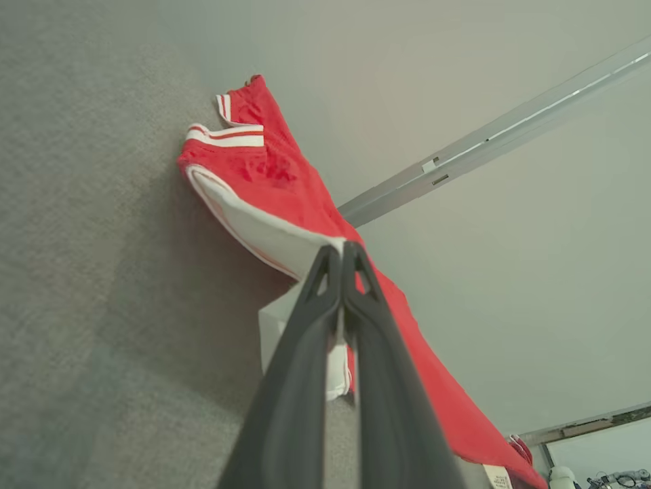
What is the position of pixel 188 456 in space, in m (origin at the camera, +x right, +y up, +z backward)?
(-0.059, -0.091, -0.143)

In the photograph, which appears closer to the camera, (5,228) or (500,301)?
(5,228)

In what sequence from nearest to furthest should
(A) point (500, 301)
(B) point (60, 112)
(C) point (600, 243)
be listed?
1. (B) point (60, 112)
2. (C) point (600, 243)
3. (A) point (500, 301)

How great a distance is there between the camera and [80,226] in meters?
0.143

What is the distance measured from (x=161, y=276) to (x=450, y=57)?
588mm

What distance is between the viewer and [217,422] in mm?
160

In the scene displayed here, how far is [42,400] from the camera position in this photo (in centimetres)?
11.1

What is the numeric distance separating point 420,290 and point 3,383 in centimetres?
87.3

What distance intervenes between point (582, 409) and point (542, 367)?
1.012 feet

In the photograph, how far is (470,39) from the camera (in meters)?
0.527

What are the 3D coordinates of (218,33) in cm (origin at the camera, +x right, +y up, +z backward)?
(-18.3, 36.1, -55.0)

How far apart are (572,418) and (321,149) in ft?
4.359

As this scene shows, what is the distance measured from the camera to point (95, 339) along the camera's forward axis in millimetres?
131

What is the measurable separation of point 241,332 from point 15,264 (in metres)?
0.109

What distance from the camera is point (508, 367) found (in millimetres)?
1067

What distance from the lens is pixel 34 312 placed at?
11.8 cm

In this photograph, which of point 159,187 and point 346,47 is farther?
point 346,47

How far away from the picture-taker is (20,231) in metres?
0.124

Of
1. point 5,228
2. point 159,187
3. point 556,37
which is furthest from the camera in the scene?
point 556,37

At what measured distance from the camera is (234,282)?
206mm

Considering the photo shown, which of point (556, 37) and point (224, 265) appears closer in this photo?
point (224, 265)

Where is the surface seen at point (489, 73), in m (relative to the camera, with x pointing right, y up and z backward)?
(0.286, 0.299, -0.556)

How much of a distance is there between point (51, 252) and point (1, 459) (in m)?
0.071
